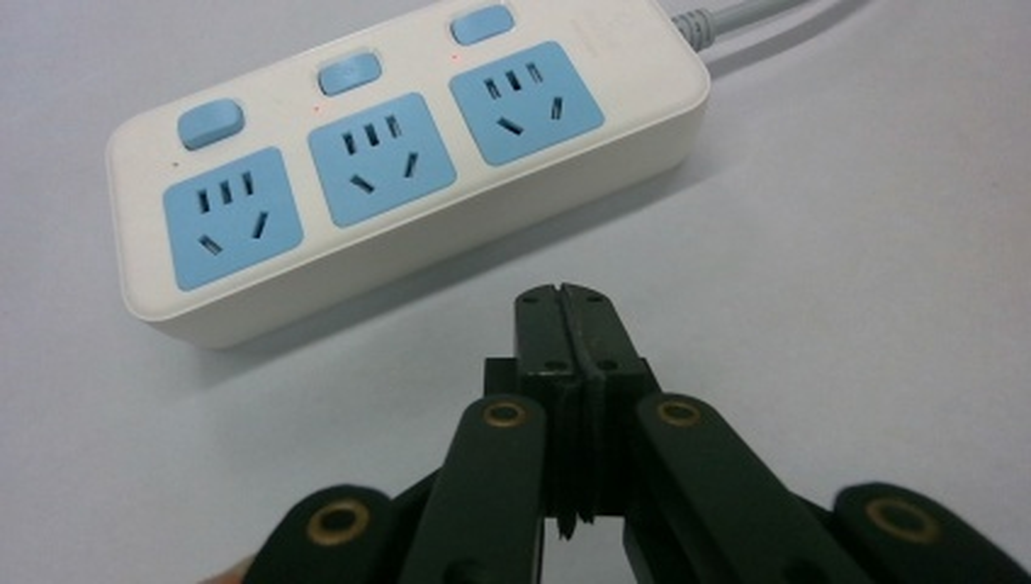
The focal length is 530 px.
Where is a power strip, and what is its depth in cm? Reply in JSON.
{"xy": [395, 147], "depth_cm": 14.2}
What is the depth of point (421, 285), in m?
0.160
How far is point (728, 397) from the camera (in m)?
0.141
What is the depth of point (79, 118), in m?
0.197
